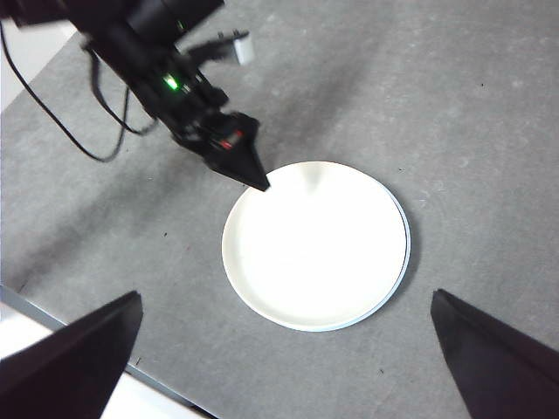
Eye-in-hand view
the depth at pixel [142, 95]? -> 33.8 cm
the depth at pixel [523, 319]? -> 37.5 cm
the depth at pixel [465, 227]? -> 43.2 cm
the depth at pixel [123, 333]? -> 11.0 cm
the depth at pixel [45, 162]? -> 64.3 cm
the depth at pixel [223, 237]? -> 46.7 cm
